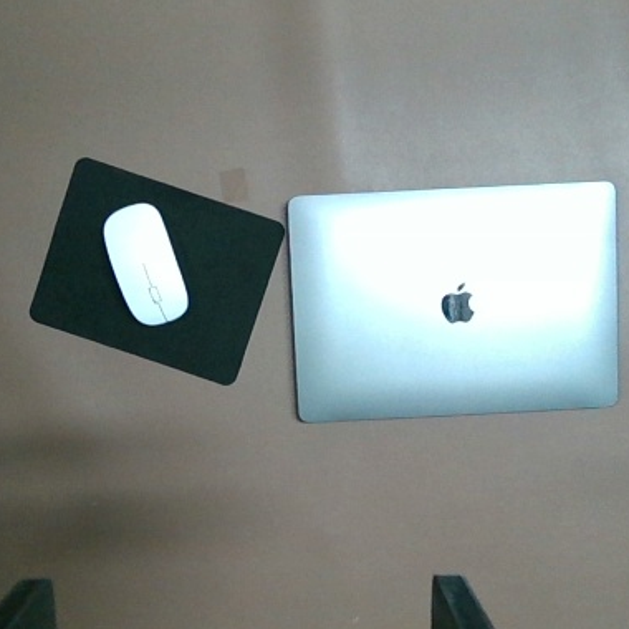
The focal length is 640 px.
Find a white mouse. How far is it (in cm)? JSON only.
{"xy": [139, 249], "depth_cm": 58.5}
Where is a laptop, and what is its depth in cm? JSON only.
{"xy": [444, 300], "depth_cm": 59.7}
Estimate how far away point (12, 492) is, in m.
0.627
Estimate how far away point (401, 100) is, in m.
0.591
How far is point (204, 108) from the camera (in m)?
0.595
